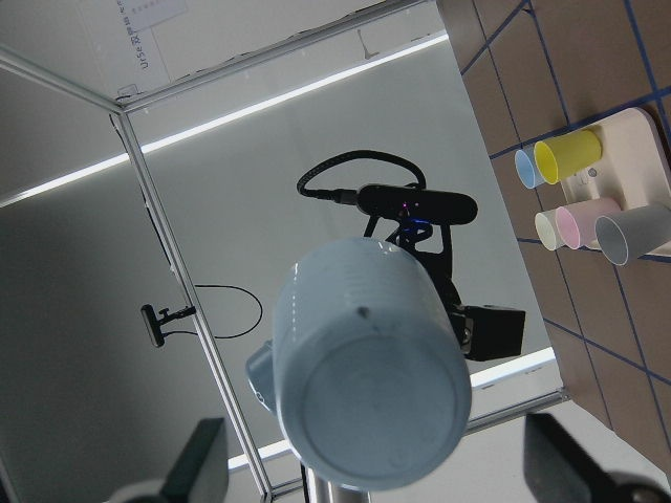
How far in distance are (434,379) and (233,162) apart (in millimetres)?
2298

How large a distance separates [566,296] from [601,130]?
1.650ft

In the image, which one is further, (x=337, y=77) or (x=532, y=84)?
(x=337, y=77)

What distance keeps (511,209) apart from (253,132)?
140.0 centimetres

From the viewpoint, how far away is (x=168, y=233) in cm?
135.5

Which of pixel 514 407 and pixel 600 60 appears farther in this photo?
pixel 514 407

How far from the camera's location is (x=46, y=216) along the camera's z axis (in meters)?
2.350

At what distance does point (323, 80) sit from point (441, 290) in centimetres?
213.4

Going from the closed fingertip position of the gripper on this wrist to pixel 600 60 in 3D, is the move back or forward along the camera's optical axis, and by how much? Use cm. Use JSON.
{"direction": "forward", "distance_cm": 55.8}

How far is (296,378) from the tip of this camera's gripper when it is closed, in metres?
0.039

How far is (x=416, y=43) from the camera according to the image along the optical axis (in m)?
2.233

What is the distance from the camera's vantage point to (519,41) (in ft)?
3.072

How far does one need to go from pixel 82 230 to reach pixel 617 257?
234.3 cm

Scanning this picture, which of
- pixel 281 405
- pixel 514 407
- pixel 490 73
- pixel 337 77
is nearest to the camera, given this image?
pixel 281 405

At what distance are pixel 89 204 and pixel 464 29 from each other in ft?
6.343

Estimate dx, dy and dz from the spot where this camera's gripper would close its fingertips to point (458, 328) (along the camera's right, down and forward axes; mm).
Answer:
(51, -18, 98)

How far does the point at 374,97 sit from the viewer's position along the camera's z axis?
2277 millimetres

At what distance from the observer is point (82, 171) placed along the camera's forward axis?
7.593 ft

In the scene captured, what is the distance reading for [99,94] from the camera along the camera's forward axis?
1195mm

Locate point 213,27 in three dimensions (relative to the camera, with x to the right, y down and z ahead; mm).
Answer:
(-604, -1041, 2280)

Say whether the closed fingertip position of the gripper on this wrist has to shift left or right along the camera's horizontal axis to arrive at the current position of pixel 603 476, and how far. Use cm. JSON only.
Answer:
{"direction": "right", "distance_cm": 4.9}

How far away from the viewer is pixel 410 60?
2.247 metres

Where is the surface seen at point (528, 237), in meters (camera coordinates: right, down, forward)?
(0.488, -0.029, 1.263)

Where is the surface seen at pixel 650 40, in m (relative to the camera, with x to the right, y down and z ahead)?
(0.389, -0.262, 0.605)

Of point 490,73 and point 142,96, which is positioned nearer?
point 490,73

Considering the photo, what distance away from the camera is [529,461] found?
5.64 inches

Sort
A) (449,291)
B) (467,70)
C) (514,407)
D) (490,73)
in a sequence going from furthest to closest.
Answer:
1. (514,407)
2. (467,70)
3. (490,73)
4. (449,291)
